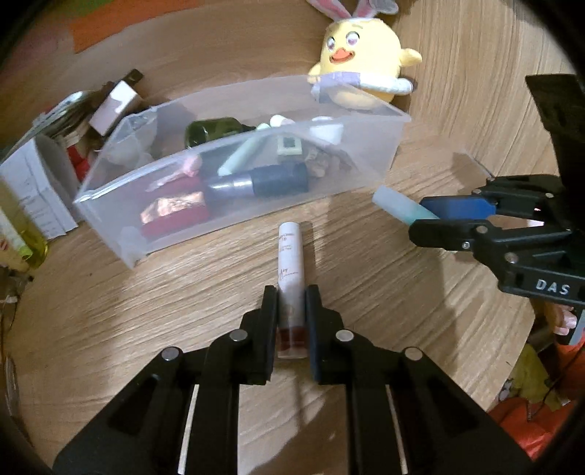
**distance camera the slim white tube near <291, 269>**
12.6 cm

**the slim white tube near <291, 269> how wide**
1.4 cm

